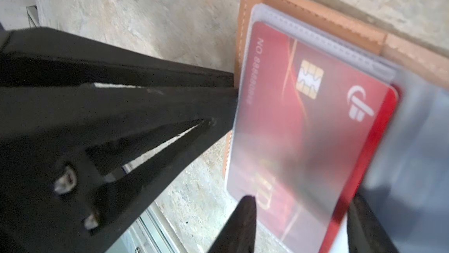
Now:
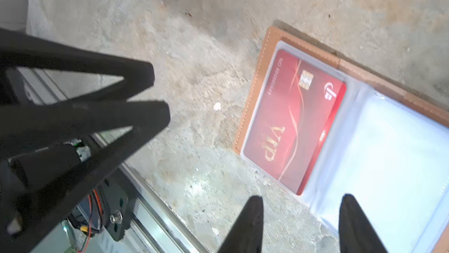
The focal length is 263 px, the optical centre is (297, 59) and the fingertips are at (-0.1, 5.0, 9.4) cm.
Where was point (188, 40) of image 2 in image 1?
[144, 11]
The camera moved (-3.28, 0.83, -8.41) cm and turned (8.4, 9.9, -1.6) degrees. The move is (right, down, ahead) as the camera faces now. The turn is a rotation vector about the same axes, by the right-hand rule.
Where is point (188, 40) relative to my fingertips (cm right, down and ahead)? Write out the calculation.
Match in image 1: (144, 11)
Lens distortion: small
Corrected for the turn = (144, 11) rotated by (-8.4, -9.9, 1.6) degrees = (80, 41)
Shift in x = 80 - 188 = -108 px
Pixels from centre = 80 - 297 = -217 px
Depth = (focal length * move right - pixels from centre * move ahead) / shift = (263 * (-3.28) - (-217) * (-8.41)) / (-108) = (-862.64 - 1824.97) / (-108) = -2687.61 / (-108) = 24.9 cm
Right of the camera = (x - centre x) * depth / focal length = (188 - 297) * 24.9 / 263 = -10.3 cm
Down from the camera = (y - centre y) * depth / focal length = (40 - 59) * 24.9 / 263 = -1.8 cm
From the fingertips = (right, down, depth) - fingertips = (-10.3, -1.8, 24.9) - (-0.1, 5.0, 9.4) = (-10.2, -6.8, 15.5) cm
Between the fingers? no
